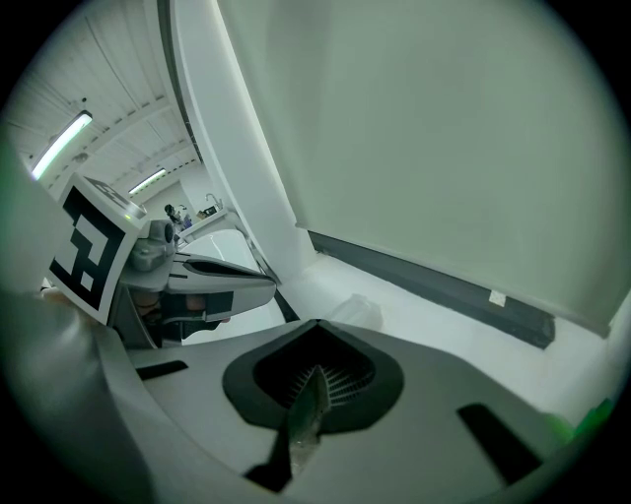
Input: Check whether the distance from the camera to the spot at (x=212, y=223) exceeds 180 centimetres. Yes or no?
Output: No.
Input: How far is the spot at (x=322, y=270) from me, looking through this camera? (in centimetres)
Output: That's 60.1 centimetres.
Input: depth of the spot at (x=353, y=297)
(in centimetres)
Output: 43.9 centimetres or so.
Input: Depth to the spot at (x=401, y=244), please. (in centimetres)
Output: The depth is 22.3 centimetres.
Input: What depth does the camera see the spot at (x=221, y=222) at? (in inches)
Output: I'd say 48.1 inches.
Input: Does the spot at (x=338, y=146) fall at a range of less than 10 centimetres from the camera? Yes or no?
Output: No.
